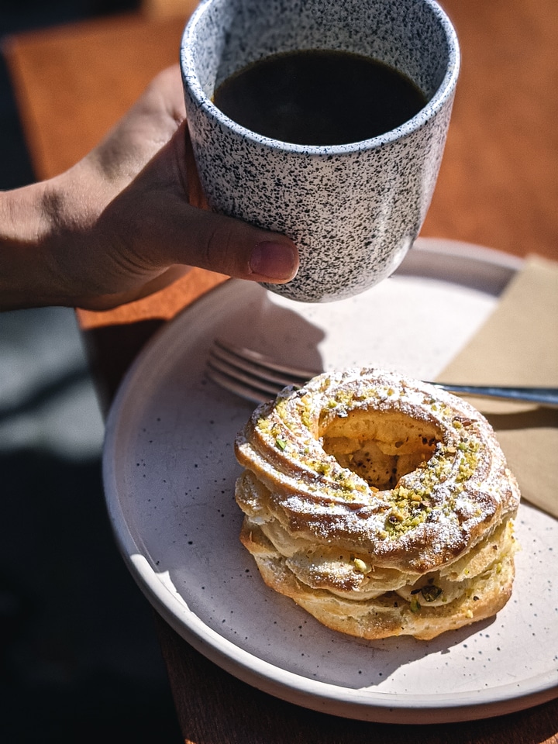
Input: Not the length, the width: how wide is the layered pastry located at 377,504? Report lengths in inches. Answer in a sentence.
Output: In reality, the layered pastry located at 377,504 is 3.8 in wide.
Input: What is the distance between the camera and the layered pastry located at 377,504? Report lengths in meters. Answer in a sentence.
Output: From the lens, the layered pastry located at 377,504 is about 0.352 m away.
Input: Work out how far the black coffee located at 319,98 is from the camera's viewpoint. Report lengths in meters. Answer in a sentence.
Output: The distance between the lens and the black coffee located at 319,98 is 0.377 m.
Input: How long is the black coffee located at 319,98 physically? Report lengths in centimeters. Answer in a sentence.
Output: The maximum extent of the black coffee located at 319,98 is roughly 6.8 cm.
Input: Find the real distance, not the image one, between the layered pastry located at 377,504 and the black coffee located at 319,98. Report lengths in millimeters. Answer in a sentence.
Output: Taking depth into account, the layered pastry located at 377,504 and the black coffee located at 319,98 are 132 mm apart.
